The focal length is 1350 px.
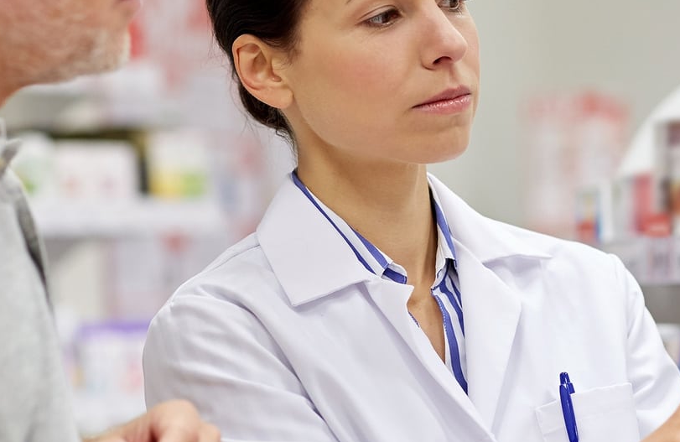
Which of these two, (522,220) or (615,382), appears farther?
(522,220)

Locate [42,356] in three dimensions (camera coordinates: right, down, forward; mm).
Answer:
(-244, 110, 1114)

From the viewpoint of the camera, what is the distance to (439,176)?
20.7 ft

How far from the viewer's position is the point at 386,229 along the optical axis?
1.93 metres

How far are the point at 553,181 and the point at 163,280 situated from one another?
1.85m

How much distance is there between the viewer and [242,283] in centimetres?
181

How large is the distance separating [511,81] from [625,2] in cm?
77

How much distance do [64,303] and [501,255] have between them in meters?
3.66

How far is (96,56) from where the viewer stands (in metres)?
1.24

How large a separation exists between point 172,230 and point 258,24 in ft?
9.13

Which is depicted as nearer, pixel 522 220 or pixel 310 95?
pixel 310 95

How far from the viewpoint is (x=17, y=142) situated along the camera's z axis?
1239 mm

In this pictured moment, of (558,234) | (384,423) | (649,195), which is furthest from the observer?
(558,234)

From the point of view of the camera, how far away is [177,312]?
1.78 metres

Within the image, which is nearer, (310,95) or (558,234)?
(310,95)

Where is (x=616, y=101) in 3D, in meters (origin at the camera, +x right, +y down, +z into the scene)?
(1.28, -0.55, 6.19)

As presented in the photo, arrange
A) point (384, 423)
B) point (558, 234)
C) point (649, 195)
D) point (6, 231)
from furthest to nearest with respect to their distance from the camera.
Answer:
1. point (558, 234)
2. point (649, 195)
3. point (384, 423)
4. point (6, 231)

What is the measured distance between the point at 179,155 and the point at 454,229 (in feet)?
9.45

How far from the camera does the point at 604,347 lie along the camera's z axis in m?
1.88

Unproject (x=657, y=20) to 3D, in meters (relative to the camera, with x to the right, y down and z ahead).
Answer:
(1.44, -0.91, 6.04)

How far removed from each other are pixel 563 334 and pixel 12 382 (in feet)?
3.35

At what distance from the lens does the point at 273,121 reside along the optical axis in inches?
83.9

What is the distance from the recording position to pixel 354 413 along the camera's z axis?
1.72 meters
